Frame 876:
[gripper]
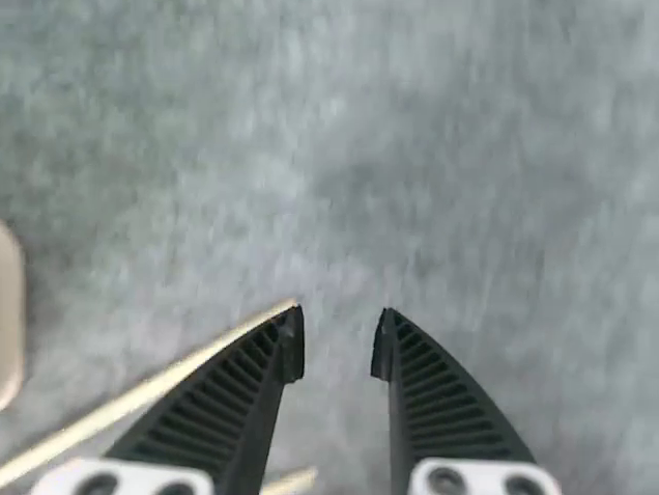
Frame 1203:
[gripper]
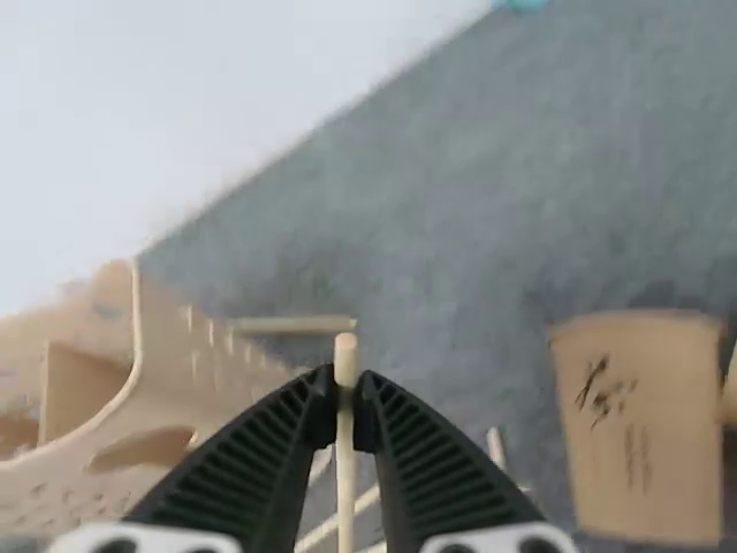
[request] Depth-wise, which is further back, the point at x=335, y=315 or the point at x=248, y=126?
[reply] point at x=248, y=126
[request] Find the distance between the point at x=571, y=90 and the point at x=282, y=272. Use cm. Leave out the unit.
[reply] 24.2
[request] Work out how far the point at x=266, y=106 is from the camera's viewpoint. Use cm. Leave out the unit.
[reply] 47.3
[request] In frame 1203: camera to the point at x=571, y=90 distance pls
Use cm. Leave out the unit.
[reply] 35.8
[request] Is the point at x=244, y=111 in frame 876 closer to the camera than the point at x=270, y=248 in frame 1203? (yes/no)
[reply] yes
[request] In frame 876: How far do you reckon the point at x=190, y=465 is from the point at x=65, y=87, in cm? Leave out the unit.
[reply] 12.6
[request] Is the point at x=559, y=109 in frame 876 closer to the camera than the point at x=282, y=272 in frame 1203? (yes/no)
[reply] yes
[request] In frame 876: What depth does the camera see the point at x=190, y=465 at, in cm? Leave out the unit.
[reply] 7.9
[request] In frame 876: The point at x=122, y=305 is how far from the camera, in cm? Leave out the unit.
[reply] 16.1
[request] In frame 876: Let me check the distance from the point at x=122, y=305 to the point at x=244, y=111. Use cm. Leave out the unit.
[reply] 7.7
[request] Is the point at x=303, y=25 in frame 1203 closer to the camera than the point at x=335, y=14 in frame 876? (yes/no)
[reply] no
